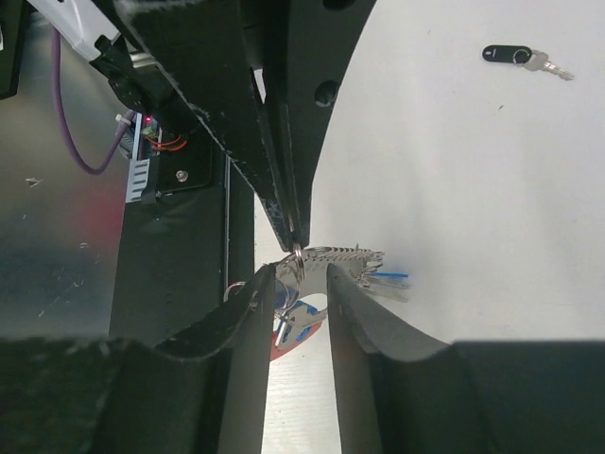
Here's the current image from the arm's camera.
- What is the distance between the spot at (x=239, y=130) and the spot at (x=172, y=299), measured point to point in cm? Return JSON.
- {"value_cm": 31.9}
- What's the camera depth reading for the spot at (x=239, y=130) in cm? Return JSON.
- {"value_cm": 11.3}
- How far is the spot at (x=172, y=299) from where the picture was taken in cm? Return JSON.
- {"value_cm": 39.0}
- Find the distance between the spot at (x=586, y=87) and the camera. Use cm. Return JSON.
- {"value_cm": 36.6}
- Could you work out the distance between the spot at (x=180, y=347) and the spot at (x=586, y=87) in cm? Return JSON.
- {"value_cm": 45.8}
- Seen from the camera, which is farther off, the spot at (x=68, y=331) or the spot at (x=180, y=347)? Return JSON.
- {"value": "spot at (x=68, y=331)"}
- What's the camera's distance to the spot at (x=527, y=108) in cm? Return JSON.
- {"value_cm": 37.4}
